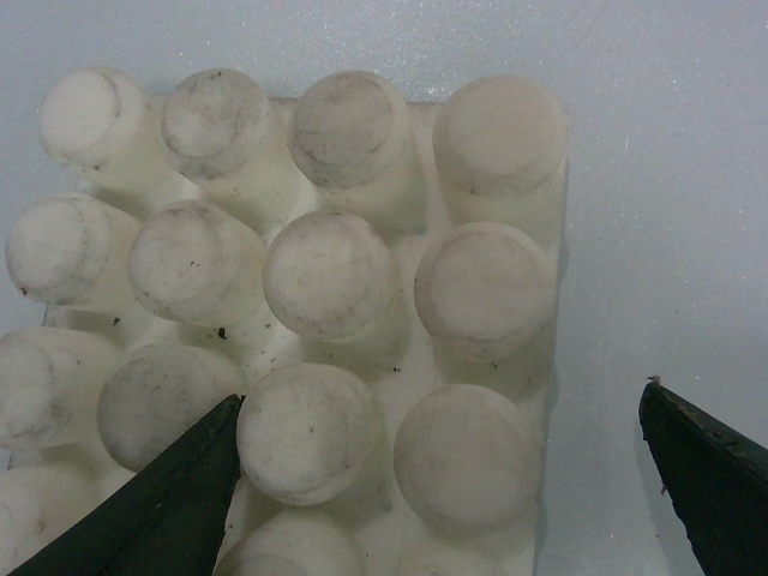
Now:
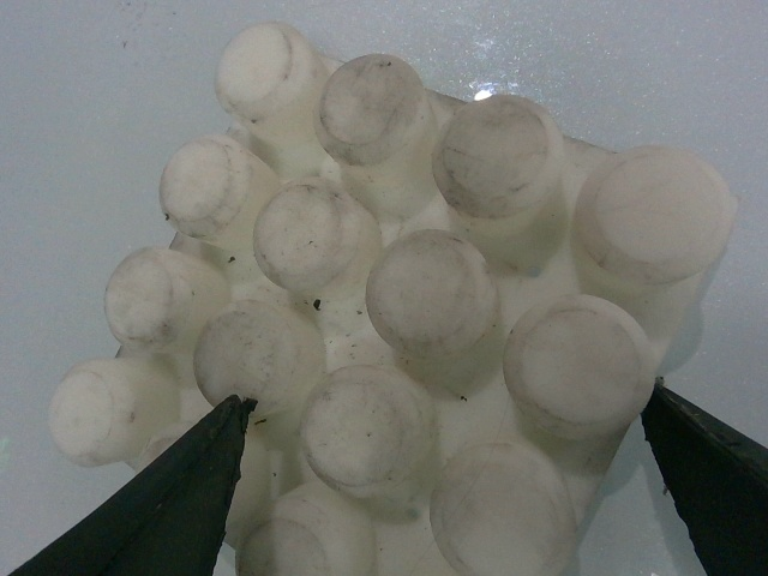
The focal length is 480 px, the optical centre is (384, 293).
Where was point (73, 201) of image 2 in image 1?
out of view
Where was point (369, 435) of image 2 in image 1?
moved
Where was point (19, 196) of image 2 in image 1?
out of view
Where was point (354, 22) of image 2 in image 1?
out of view
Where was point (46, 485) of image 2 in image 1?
out of view
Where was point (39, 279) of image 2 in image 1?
out of view
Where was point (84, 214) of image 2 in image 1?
out of view
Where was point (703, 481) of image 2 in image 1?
on the gripper
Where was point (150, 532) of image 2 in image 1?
on the gripper
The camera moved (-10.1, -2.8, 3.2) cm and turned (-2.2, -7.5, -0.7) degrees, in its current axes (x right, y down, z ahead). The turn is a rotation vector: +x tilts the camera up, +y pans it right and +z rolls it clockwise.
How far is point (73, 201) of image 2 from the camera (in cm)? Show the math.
Same point in image 1: out of view, so can't triangulate
Depth ≈ 16.8 cm
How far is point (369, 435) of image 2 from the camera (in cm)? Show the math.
Same point in image 1: it moved, so can't triangulate
Depth ≈ 9.3 cm
